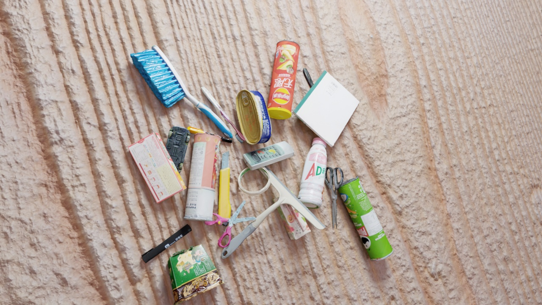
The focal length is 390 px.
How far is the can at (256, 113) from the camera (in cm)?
103.7
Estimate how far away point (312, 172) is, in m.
1.05
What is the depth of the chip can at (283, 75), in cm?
109.4
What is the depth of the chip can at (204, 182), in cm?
97.1
